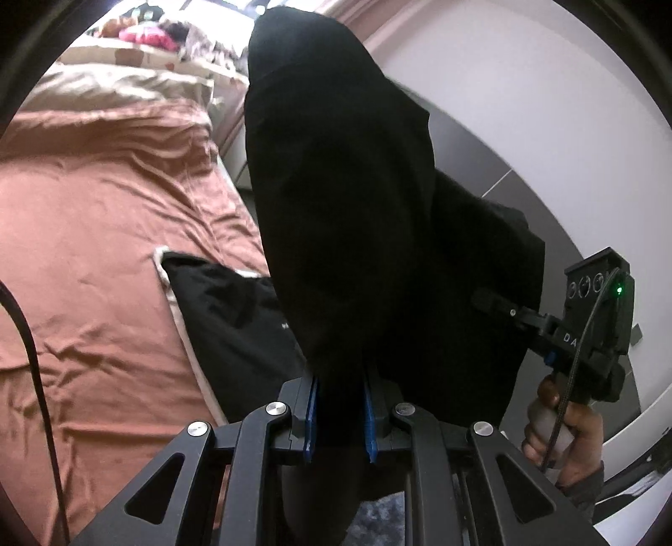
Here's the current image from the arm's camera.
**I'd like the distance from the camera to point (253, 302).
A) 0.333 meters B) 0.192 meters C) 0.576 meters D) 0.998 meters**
A

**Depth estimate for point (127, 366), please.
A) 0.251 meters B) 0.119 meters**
A

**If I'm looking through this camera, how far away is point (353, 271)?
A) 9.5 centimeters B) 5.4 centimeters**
A

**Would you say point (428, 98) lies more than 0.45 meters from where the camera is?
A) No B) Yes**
B

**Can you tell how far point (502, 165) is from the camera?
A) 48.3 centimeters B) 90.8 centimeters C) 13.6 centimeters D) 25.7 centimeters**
B

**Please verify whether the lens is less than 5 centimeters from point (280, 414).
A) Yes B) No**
B

